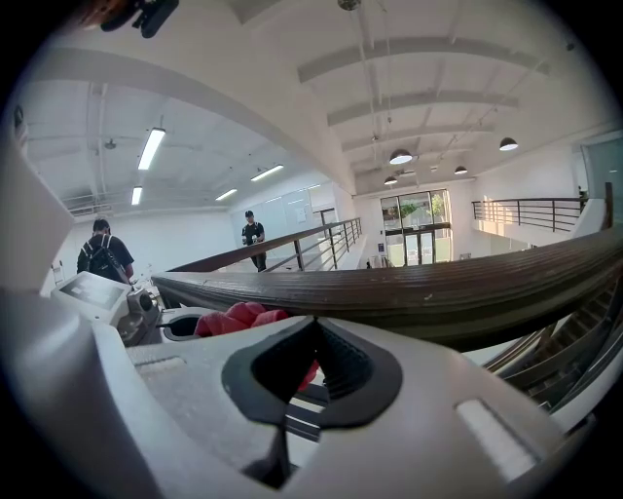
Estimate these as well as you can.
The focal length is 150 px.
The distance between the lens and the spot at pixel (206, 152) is 3.1 m.
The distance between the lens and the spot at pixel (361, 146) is 4.2 m.
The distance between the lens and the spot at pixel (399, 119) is 3.0 m.
